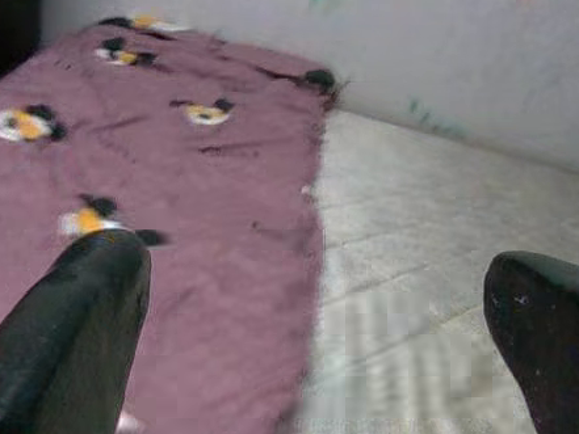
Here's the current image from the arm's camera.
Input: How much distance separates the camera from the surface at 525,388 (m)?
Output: 0.089 m
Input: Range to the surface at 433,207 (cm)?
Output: 101.4 cm
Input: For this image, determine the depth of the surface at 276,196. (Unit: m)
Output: 0.845 m
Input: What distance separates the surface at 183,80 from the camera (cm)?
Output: 115.7 cm
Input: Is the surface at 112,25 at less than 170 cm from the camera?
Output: Yes
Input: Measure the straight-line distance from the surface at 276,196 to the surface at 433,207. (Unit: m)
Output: 0.339 m
